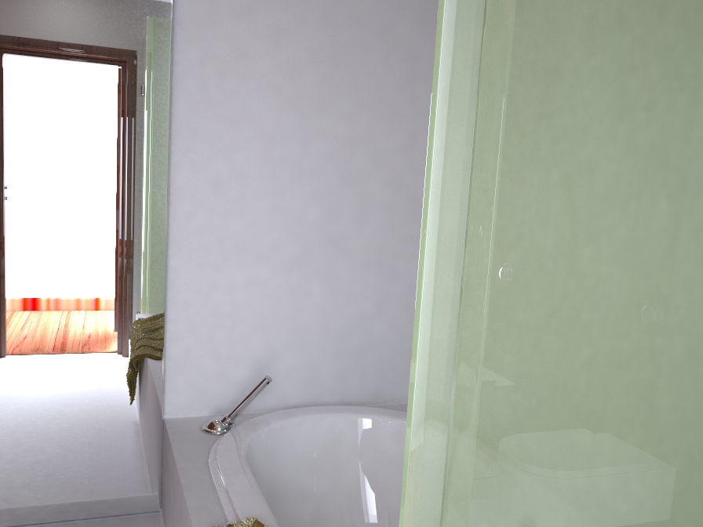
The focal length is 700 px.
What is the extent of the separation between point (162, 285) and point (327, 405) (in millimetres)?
710

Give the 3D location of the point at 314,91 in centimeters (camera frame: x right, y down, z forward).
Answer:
(-12, -58, 234)

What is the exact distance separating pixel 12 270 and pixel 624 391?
2050mm

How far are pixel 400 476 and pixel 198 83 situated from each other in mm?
1445

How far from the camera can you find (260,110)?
2288 mm

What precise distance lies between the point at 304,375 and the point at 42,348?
86cm

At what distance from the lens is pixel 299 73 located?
7.60 ft

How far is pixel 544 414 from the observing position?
46 cm

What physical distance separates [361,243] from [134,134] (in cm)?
84

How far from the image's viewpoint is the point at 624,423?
0.39 metres

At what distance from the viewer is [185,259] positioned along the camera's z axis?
227 centimetres

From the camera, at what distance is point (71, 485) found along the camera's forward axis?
2.22m

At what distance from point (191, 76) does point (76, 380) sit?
3.36 feet

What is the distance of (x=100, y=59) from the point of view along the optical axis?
2.09 metres

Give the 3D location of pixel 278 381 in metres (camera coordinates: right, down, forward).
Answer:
(-0.26, 0.41, 2.44)

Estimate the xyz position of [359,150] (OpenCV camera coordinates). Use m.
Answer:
(0.03, -0.39, 2.42)

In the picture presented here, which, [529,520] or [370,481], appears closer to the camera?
[529,520]

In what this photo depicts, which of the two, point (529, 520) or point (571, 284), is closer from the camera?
point (571, 284)

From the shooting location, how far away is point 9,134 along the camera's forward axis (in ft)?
6.65

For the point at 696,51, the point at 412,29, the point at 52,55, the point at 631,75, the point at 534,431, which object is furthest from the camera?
the point at 412,29

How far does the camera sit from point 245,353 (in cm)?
238

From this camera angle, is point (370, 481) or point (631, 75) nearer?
point (631, 75)

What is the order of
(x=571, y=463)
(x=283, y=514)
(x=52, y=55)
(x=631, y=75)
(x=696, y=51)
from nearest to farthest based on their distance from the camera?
(x=696, y=51), (x=631, y=75), (x=571, y=463), (x=52, y=55), (x=283, y=514)
